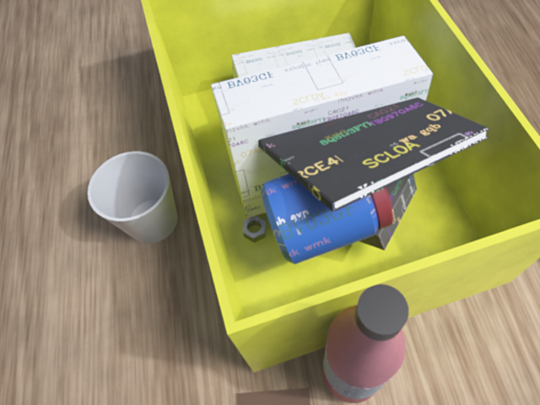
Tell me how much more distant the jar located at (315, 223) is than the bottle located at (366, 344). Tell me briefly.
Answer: 10.3 cm, approximately.
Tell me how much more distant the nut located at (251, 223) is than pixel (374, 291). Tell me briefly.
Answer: 27.6 cm, approximately.
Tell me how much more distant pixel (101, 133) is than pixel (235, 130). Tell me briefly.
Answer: 22.1 cm, approximately.
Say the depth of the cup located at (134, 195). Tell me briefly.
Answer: About 56.4 cm.
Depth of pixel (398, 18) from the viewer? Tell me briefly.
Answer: 56.1 cm, roughly.
